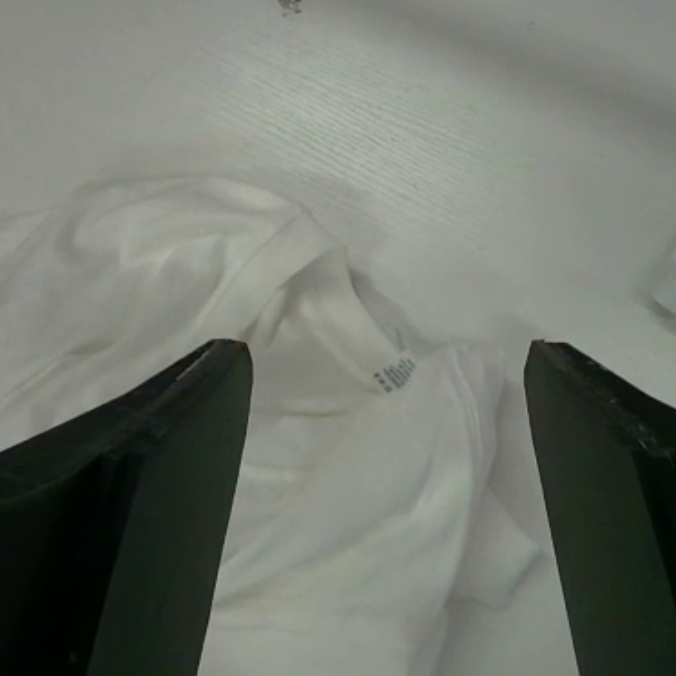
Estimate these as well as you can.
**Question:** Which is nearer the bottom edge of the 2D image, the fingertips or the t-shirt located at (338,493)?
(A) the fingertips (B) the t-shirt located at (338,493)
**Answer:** B

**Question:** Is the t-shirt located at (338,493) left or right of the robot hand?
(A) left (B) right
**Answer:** A

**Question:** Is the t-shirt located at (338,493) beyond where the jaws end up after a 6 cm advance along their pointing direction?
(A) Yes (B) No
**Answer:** B

